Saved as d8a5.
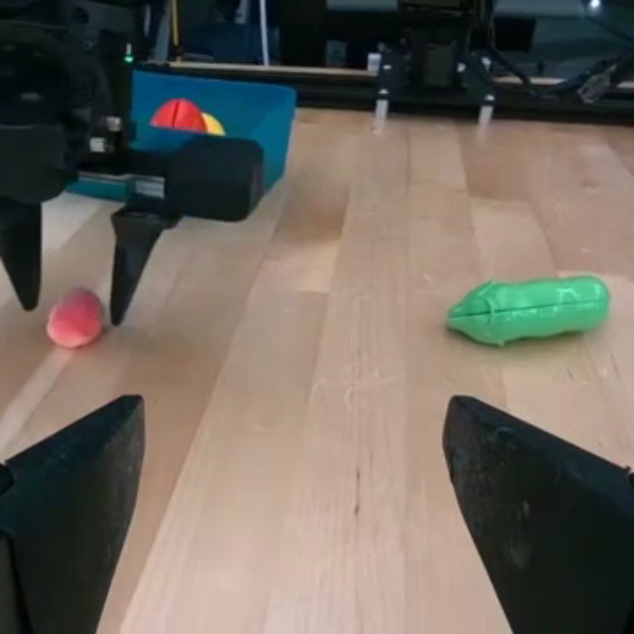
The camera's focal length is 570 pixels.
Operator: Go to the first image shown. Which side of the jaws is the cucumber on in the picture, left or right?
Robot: Right.
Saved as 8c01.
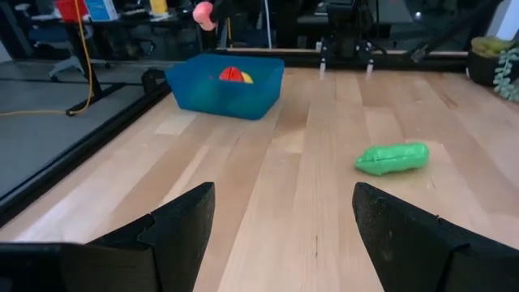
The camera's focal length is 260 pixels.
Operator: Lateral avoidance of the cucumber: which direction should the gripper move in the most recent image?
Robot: Left.
